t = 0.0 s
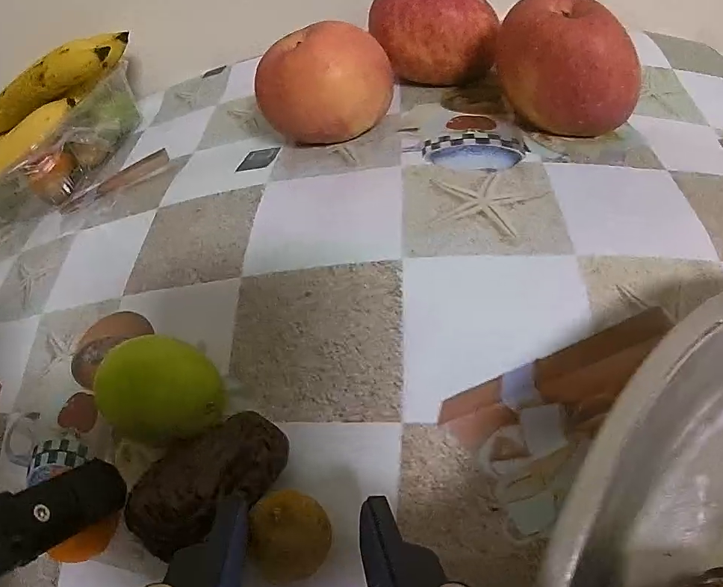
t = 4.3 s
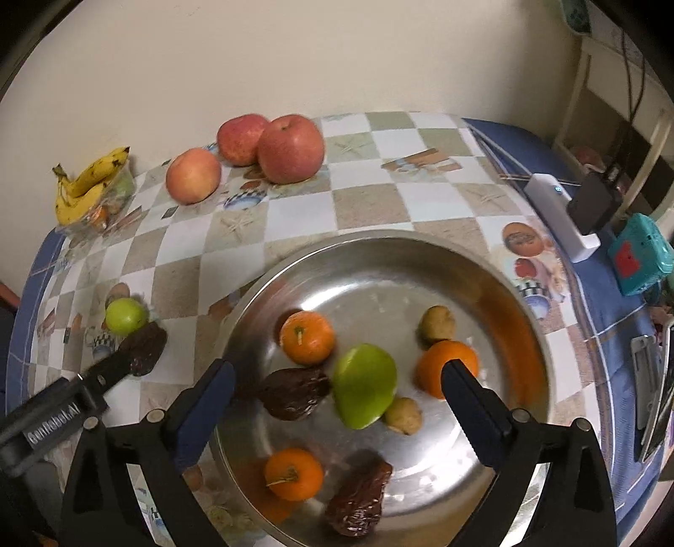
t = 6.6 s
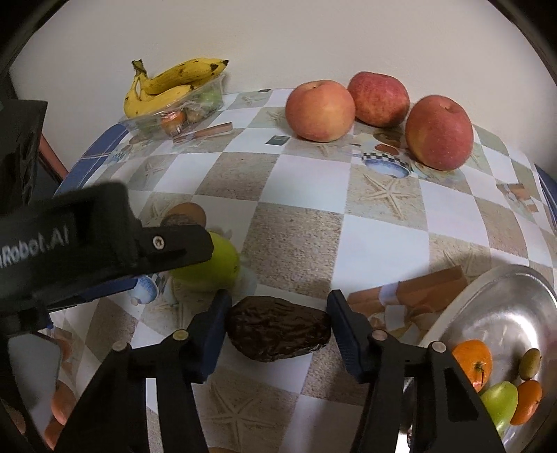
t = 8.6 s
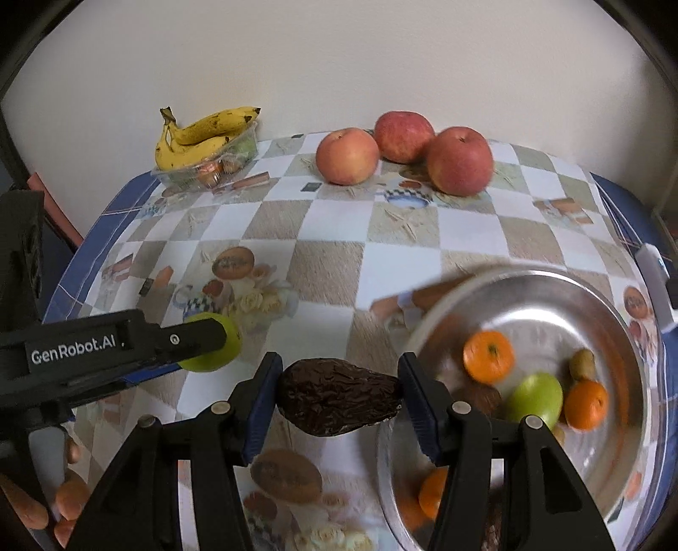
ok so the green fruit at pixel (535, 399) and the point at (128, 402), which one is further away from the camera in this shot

point at (128, 402)

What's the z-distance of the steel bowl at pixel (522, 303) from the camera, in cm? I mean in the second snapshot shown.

14.5

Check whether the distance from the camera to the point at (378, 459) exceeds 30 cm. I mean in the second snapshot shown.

no

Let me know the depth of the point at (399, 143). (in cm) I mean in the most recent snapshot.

26.0

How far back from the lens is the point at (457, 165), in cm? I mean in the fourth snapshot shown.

20.9

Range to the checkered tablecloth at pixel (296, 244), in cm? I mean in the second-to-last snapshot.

14.2

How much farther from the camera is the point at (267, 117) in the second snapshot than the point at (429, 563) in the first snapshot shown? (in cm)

23.9

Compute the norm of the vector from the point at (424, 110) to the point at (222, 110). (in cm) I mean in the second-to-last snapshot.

27.9

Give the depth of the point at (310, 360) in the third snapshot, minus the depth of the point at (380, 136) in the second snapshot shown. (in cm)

-18.6

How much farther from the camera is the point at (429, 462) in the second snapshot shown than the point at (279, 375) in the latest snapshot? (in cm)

2.7

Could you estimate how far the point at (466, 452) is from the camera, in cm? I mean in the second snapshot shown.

13.4

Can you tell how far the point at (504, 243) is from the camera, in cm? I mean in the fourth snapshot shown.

19.6

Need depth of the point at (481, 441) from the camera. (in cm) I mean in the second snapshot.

6.7

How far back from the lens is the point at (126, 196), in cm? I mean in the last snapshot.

44.5

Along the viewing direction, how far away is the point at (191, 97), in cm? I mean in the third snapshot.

22.6

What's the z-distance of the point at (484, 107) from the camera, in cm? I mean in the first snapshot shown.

23.5

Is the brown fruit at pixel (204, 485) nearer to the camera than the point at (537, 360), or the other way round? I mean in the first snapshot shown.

brown fruit at pixel (204, 485)

